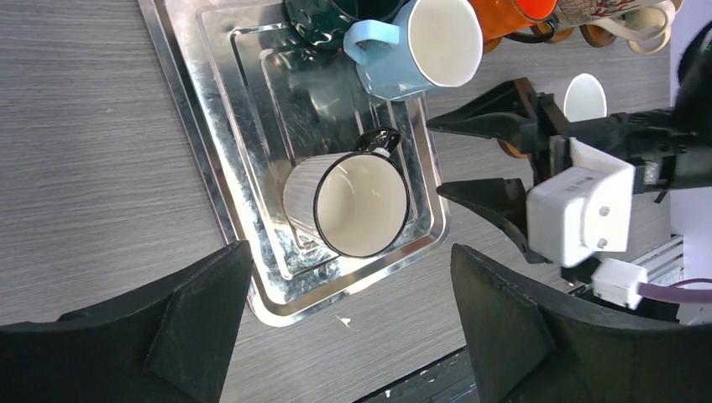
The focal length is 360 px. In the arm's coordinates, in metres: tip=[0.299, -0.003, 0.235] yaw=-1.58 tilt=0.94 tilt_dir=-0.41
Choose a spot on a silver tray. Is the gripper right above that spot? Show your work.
Silver tray: at (275, 105)
Spot straight below the gripper: (243, 214)
Offset right in the image ≈ 0.031 m
Offset up in the image ≈ 0.106 m
Image right, in the arm's axes = (cos(yaw), sin(yaw)) = (cos(-1.58), sin(-1.58)) = (-0.009, -1.000)
Image up, in the arm's axes = (-sin(yaw), cos(yaw)) = (1.000, -0.009)
Move = offset right · image right + offset up · image up = 0.031 · (-0.009, -1.000) + 0.106 · (1.000, -0.009) = (0.106, -0.032) m
Goal = tip + move = (0.299, -0.003) + (0.106, -0.032) = (0.405, -0.035) m
Distance to move = √(0.106² + (-0.032)²) = 0.111 m
Lined up (within 0.02 m)? 0.111 ≥ 0.02, so no
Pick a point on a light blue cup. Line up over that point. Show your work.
Light blue cup: at (438, 21)
Spot straight below the gripper: (243, 214)
Offset right in the image ≈ 0.155 m
Offset up in the image ≈ 0.176 m
Image right, in the arm's axes = (cos(yaw), sin(yaw)) = (cos(-1.58), sin(-1.58)) = (-0.009, -1.000)
Image up, in the arm's axes = (-sin(yaw), cos(yaw)) = (1.000, -0.009)
Move = offset right · image right + offset up · image up = 0.155 · (-0.009, -1.000) + 0.176 · (1.000, -0.009) = (0.175, -0.157) m
Goal = tip + move = (0.299, -0.003) + (0.175, -0.157) = (0.474, -0.160) m
Distance to move = √(0.175² + (-0.157)²) = 0.235 m
Already lined up (within 0.02 m)? 0.235 ≥ 0.02, so no
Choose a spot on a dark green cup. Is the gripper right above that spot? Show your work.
Dark green cup: at (322, 18)
Spot straight below the gripper: (243, 214)
Offset right in the image ≈ 0.054 m
Offset up in the image ≈ 0.170 m
Image right, in the arm's axes = (cos(yaw), sin(yaw)) = (cos(-1.58), sin(-1.58)) = (-0.009, -1.000)
Image up, in the arm's axes = (-sin(yaw), cos(yaw)) = (1.000, -0.009)
Move = offset right · image right + offset up · image up = 0.054 · (-0.009, -1.000) + 0.170 · (1.000, -0.009) = (0.170, -0.056) m
Goal = tip + move = (0.299, -0.003) + (0.170, -0.056) = (0.469, -0.059) m
Distance to move = √(0.170² + (-0.056)²) = 0.179 m
Lined up (within 0.02 m)? 0.179 ≥ 0.02, so no
